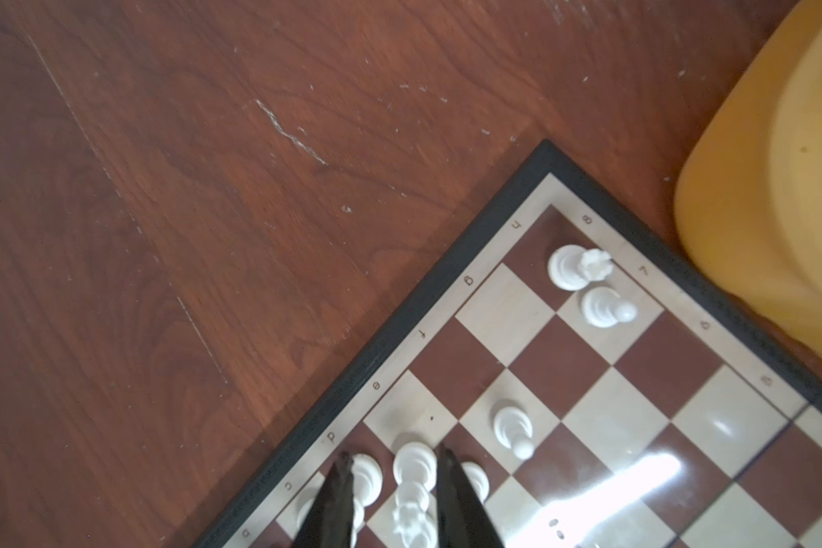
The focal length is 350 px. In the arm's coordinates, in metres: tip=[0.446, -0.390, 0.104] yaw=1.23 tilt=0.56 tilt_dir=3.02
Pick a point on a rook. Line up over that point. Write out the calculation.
Rook: pixel (568, 267)
Spot straight below the gripper: (413, 398)
Offset right in the image ≈ 0.069 m
Offset up in the image ≈ 0.055 m
Image right, in the arm's axes = (cos(yaw), sin(yaw)) = (cos(1.23), sin(1.23)) = (0.334, 0.942)
Image up, in the arm's axes = (-sin(yaw), cos(yaw)) = (-0.942, 0.334)
Move = offset right * image right + offset up * image up = 0.069 * (0.334, 0.942) + 0.055 * (-0.942, 0.334) = (-0.029, 0.083) m
Goal = tip + move = (0.446, -0.390) + (-0.029, 0.083) = (0.417, -0.307) m
Distance to move = sqrt((-0.029)^2 + 0.083^2) = 0.088 m
Lined up before the move (within 0.02 m)? 0.088 >= 0.02, so no
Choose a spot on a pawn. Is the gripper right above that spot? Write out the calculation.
Pawn: pixel (603, 308)
Spot straight below the gripper: (413, 398)
Offset right in the image ≈ 0.081 m
Offset up in the image ≈ 0.040 m
Image right, in the arm's axes = (cos(yaw), sin(yaw)) = (cos(1.23), sin(1.23)) = (0.334, 0.942)
Image up, in the arm's axes = (-sin(yaw), cos(yaw)) = (-0.942, 0.334)
Move = offset right * image right + offset up * image up = 0.081 * (0.334, 0.942) + 0.040 * (-0.942, 0.334) = (-0.011, 0.090) m
Goal = tip + move = (0.446, -0.390) + (-0.011, 0.090) = (0.435, -0.300) m
Distance to move = sqrt((-0.011)^2 + 0.090^2) = 0.091 m
Lined up (within 0.02 m)? 0.091 >= 0.02, so no
